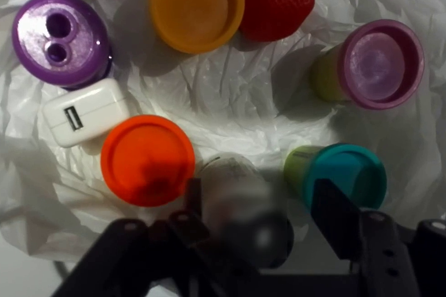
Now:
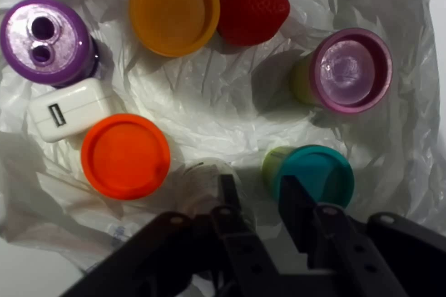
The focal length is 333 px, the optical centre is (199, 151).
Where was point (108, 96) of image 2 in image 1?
[125, 97]
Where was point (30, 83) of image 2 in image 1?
[40, 85]
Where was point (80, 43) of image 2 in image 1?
[97, 41]
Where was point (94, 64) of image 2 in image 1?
[107, 64]
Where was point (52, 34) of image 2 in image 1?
[69, 31]
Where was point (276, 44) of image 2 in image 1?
[296, 39]
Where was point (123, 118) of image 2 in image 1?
[145, 120]
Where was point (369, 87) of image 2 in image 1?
[400, 81]
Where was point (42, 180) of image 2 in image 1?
[56, 188]
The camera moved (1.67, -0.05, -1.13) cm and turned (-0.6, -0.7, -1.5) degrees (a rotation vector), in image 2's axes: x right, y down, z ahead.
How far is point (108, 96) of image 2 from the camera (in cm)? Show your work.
Match in image 1: (125, 97)
Lens distortion: small
With the camera's turn undone = (125, 97) rotated by (0.6, 0.7, 1.5) degrees = (131, 92)
Disparity in x = 131 - 108 = 23 px
Pixels from centre = 131 - 199 = -68 px
Depth = (focal length * move right - pixels from centre * move ahead) / disparity = (333 * 1.67 - (-68) * (-1.13)) / 23 = (556.11 - 76.84) / 23 = 479.27 / 23 = 20.8 cm
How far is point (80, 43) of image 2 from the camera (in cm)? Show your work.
Match in image 1: (97, 41)
Lens distortion: small
With the camera's turn undone = (97, 41) rotated by (0.6, 0.7, 1.5) degrees = (104, 35)
Disparity in x = 104 - 80 = 24 px
Pixels from centre = 104 - 199 = -95 px
Depth = (focal length * move right - pixels from centre * move ahead) / disparity = (333 * 1.67 - (-95) * (-1.13)) / 24 = (556.11 - 107.35) / 24 = 448.76 / 24 = 18.7 cm
